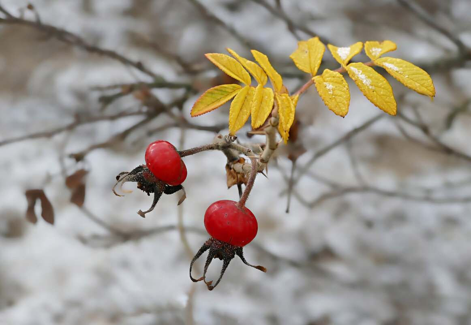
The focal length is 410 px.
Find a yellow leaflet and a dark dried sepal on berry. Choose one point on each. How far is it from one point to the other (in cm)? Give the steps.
Yellow leaflet: at (408, 75), depth: about 13.6 cm
Dark dried sepal on berry: at (221, 255), depth: about 16.1 cm
Gap in the image plane: about 9.1 cm
Depth gap = 16.1 - 13.6 = 2.5 cm
Straight-line distance = sqrt(gap in the image plane^2 + depth gap^2) = sqrt(9.1^2 + 2.5^2) = 9.4 cm
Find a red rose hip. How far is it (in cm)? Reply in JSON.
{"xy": [230, 223], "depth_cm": 15.1}
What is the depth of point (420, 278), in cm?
24.0
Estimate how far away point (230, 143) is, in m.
0.16
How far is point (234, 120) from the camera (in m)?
0.13
